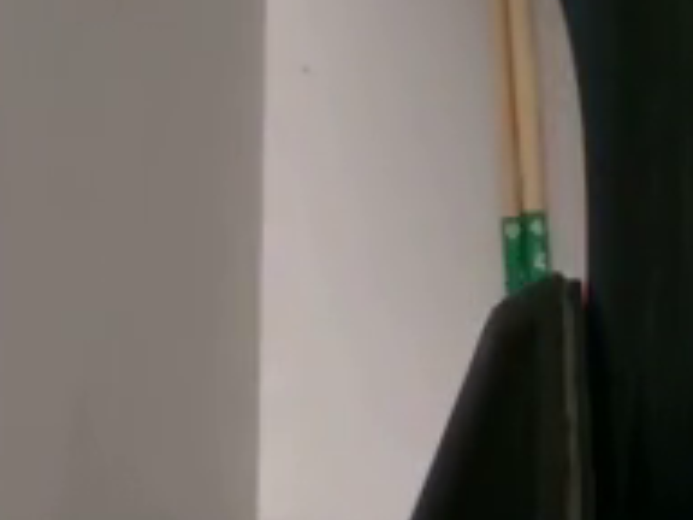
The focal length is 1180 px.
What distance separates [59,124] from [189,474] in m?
0.11

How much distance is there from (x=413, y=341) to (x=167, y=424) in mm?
84

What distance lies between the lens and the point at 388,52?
0.39 m

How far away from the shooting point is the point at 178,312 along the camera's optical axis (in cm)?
35.1

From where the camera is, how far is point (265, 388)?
0.40 m

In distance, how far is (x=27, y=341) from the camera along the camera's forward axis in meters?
0.29

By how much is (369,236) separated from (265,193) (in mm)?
36

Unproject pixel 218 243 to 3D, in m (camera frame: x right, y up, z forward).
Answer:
(-0.037, 0.005, 0.370)

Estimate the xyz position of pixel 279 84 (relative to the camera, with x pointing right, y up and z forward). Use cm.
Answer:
(-1.9, 5.6, 39.5)

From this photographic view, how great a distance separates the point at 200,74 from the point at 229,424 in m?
0.11

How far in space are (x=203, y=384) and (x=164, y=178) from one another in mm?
64

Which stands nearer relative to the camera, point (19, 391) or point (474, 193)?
point (19, 391)

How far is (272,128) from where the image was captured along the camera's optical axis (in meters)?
0.40

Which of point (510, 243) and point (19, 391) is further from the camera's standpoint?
point (510, 243)

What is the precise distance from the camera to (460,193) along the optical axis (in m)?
0.38

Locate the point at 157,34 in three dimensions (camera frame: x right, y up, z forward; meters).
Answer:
(-0.048, 0.060, 0.336)

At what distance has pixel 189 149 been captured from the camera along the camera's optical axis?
353 mm

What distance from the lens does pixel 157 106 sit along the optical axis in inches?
13.24

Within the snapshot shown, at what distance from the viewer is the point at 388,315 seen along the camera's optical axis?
1.276 ft

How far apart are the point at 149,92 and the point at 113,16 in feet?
0.08
